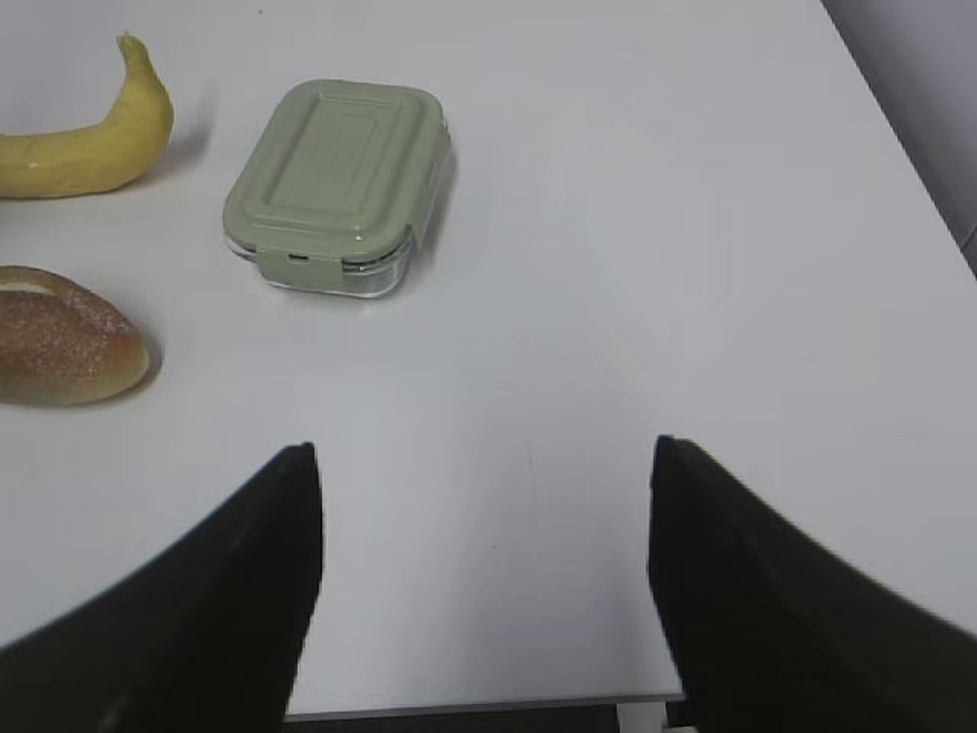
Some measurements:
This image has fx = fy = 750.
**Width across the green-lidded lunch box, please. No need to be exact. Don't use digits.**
Eleven centimetres

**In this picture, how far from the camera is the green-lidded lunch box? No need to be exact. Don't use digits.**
Forty centimetres

